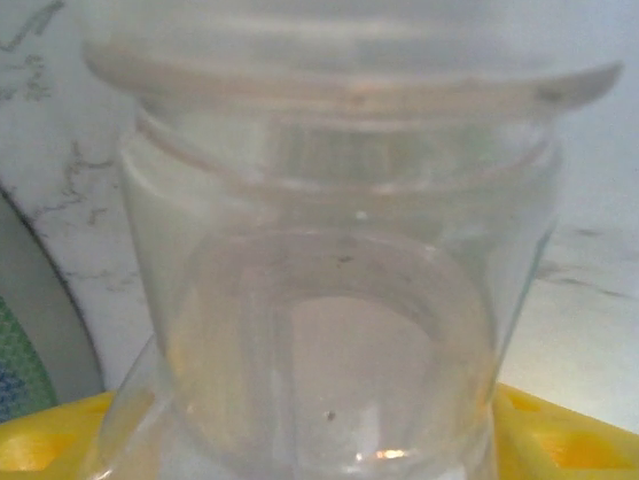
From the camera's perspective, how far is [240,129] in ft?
0.28

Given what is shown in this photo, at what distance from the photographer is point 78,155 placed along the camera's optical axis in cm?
10.8

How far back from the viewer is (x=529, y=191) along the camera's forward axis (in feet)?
0.24

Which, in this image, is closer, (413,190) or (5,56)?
(413,190)

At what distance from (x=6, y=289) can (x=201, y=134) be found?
7.8 centimetres

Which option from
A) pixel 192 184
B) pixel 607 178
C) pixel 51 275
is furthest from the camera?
pixel 51 275

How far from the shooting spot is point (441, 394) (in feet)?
0.31

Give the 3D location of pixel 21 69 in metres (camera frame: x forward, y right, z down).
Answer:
(0.101, -0.069, -0.040)

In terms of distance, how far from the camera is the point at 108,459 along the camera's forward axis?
0.06 metres

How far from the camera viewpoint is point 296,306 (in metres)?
0.09

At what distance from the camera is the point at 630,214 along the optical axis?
72mm

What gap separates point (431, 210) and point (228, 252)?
42 mm

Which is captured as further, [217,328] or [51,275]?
[51,275]

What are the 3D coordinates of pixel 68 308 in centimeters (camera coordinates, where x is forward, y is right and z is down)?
(13.6, -7.8, 2.1)

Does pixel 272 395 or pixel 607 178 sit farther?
pixel 272 395

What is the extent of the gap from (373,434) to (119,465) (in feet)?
0.17

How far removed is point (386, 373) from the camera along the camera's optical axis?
0.307 feet

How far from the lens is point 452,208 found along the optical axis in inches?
3.09

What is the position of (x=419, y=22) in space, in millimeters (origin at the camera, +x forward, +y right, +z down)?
(67, 15, -32)

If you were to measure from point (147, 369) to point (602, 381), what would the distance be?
121 millimetres

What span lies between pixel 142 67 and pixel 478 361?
0.290ft

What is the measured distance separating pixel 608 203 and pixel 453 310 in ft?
0.10

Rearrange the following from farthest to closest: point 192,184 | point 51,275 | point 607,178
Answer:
point 51,275
point 192,184
point 607,178
